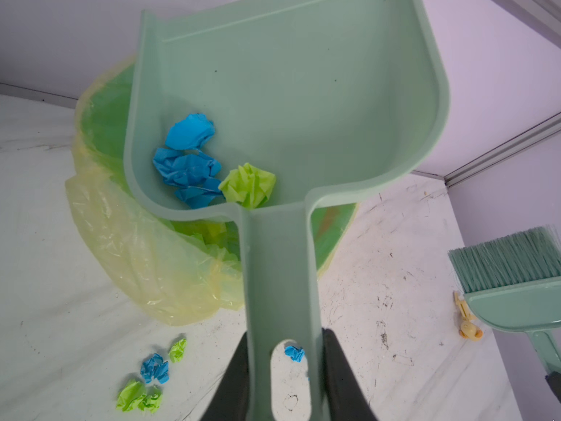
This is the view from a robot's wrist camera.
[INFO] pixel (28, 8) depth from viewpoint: 12.4 in.
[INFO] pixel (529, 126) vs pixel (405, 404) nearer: Pixel (405, 404).
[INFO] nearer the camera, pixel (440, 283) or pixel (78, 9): Pixel (78, 9).
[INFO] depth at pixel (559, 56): 16.2 in.
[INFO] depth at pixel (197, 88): 6.4 in.
